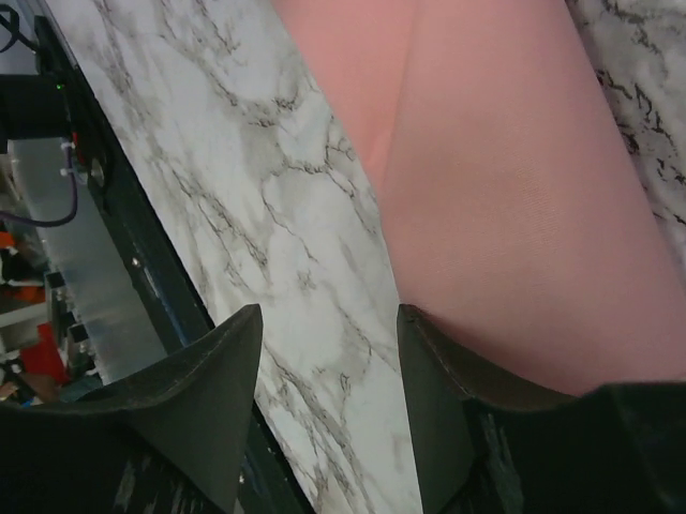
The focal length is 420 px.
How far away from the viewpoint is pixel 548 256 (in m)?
0.114

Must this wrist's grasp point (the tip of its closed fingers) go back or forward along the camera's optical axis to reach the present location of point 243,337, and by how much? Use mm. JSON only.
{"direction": "back", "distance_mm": 27}

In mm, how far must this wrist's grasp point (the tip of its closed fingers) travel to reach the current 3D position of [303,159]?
93

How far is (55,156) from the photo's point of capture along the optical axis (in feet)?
1.914

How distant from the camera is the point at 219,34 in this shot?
232mm

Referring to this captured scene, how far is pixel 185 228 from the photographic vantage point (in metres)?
0.336

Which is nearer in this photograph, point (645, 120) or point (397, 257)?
point (645, 120)

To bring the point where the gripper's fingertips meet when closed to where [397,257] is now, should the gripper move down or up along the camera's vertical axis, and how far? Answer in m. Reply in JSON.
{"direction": "up", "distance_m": 0.020}

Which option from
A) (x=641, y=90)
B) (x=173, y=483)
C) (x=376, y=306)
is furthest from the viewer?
(x=376, y=306)

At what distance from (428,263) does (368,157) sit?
0.047m

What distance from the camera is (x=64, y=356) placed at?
0.919 metres

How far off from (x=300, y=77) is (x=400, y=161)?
0.288 feet

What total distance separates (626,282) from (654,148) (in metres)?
0.036

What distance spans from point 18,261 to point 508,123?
227.8cm

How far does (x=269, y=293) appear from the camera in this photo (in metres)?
0.269

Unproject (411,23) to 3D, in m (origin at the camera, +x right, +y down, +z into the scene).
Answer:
(0.021, -0.077, 0.135)

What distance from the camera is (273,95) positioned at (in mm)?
212

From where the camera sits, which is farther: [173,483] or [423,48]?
[423,48]

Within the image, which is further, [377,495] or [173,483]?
[377,495]

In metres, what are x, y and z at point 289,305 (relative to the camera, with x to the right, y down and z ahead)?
(-0.034, 0.028, 0.256)

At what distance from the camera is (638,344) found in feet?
0.357

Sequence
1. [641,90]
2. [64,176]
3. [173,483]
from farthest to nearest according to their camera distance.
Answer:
[64,176], [641,90], [173,483]

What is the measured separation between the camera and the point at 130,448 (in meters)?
0.060

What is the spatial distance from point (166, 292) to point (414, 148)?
349 millimetres

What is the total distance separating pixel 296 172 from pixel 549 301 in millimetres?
141

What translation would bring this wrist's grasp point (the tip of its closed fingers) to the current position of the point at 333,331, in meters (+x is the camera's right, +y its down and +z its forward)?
(-0.001, 0.020, 0.083)

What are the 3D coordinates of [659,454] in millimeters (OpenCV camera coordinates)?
(23, 15, 31)
